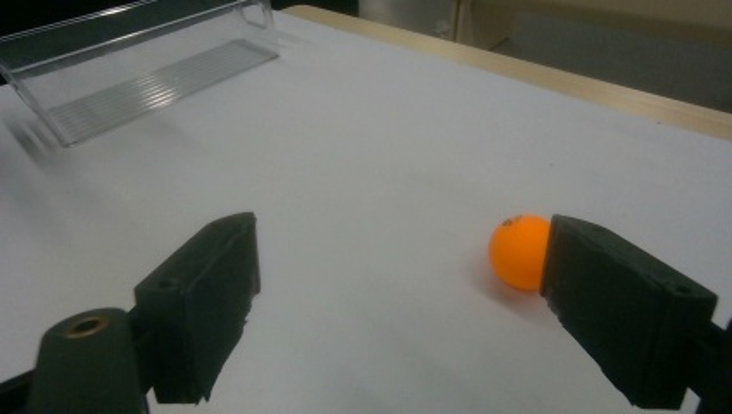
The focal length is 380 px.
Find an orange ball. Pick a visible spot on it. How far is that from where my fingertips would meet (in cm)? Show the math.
Where the fingertips would meet: at (395, 228), depth ≈ 11.2 cm
Orange ball: at (517, 250), depth ≈ 19.5 cm
Forward = object depth − fingertip depth = 19.5 − 11.2 = 8.3 cm
Right of the fingertips ≈ 7.0 cm
Down from the fingertips ≈ 1.7 cm
Total distance = √(forward² + right² + down²) = √(8.3² + 7.0² + 1.7²) = 11.0 cm
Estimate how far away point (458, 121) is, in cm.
34.3
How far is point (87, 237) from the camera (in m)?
0.261
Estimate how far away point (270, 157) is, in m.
0.317
